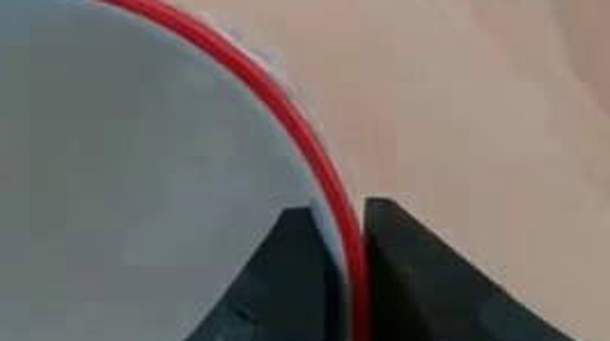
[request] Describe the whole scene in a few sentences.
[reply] A close, slightly blurry view shows part of a round white object with a red rim, on or above a pale beige surface. Two dark gripper fingers reach in from the bottom, one on each side of the rim.
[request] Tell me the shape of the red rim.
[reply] The red rim is a curved arc.
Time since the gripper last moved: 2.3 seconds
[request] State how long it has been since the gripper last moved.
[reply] It has been 2.3 seconds since the gripper last moved.
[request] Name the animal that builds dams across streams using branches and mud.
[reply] The beaver builds dams across streams using branches and mud.
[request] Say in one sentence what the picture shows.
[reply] The picture shows dark gripper fingers on either side of the red edge of a white, rounded object, with a pale beige surface behind it.
[request] Can you tell how far the surface at (601,287) is from the camera? Answer in a sentence.
[reply] The depth of the surface at (601,287) is 26.6 cm.
